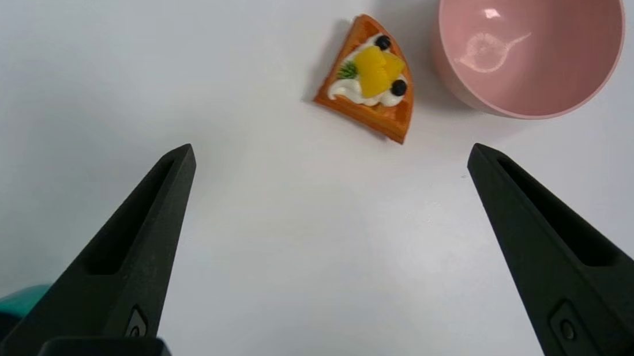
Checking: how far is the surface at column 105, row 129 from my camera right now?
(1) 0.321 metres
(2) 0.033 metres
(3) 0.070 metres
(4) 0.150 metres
1
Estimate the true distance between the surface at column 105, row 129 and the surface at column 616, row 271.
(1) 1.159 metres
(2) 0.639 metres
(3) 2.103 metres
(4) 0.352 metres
4
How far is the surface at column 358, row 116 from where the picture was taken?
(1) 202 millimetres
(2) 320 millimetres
2
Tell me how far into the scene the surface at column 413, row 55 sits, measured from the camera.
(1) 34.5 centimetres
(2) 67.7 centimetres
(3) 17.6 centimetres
1
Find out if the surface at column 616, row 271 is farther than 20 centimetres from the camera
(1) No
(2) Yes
1
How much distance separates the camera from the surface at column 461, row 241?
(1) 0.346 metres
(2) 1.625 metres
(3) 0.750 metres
1
